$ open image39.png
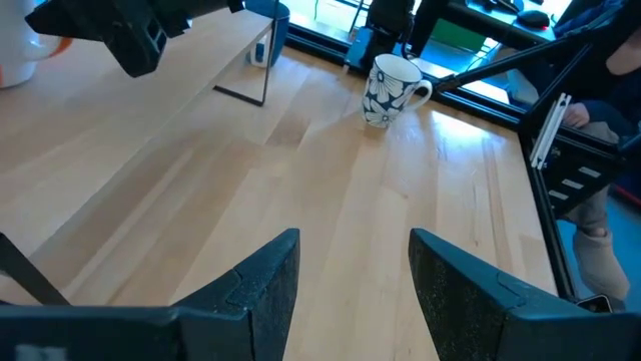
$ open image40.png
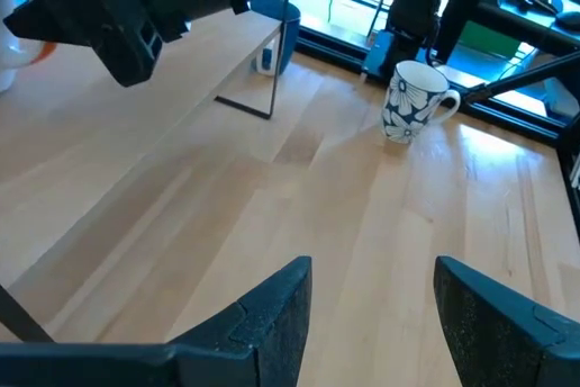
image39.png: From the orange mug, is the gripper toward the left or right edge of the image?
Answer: Right.
